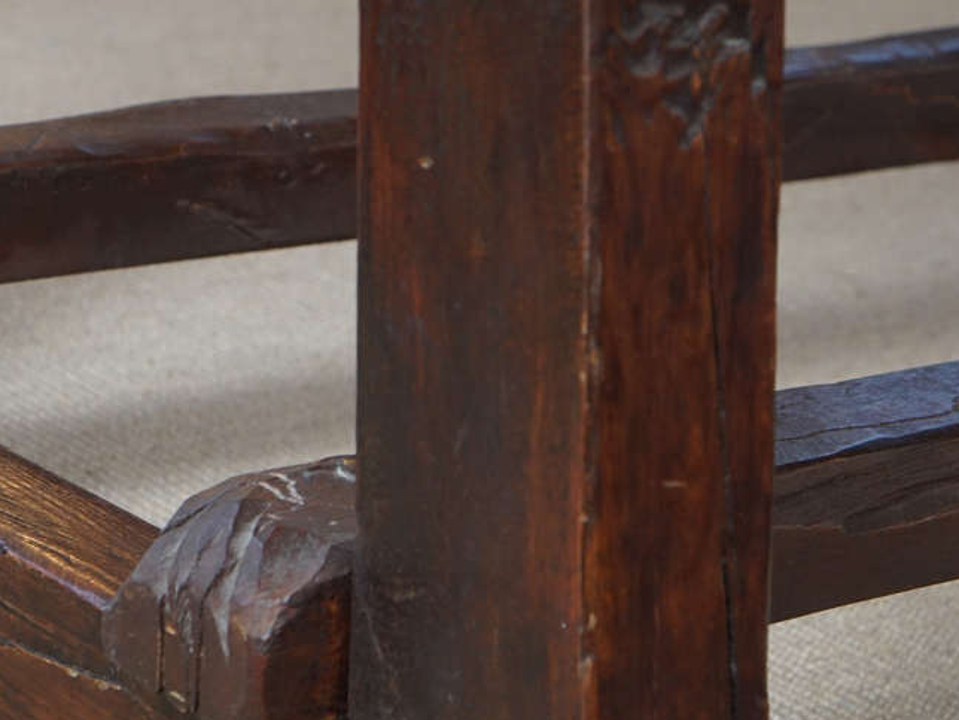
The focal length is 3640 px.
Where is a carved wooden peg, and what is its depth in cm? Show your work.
Location: (246, 604)
Endpoints: (189, 714), (325, 458)
Size in pixels = √((325 − 189)² + (714 − 458)²) = 290 px
Physical size ≈ 7.0 cm
Distance = focal length × physical size ÷ size in pixels = 3640 × 7.0 ÷ 290 = 87.9 cm
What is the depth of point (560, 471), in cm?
79.8
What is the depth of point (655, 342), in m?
0.797
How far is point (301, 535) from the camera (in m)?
0.878
